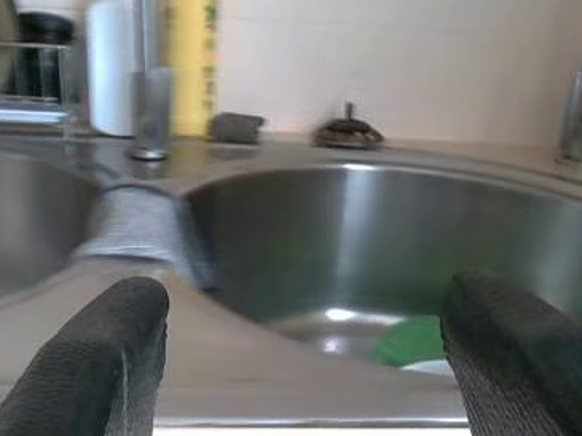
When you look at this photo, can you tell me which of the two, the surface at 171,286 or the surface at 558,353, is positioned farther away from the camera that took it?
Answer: The surface at 171,286.
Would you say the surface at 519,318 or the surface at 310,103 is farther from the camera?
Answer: The surface at 310,103.
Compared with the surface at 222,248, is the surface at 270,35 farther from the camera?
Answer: Yes.
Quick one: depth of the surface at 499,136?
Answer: Around 769 millimeters.
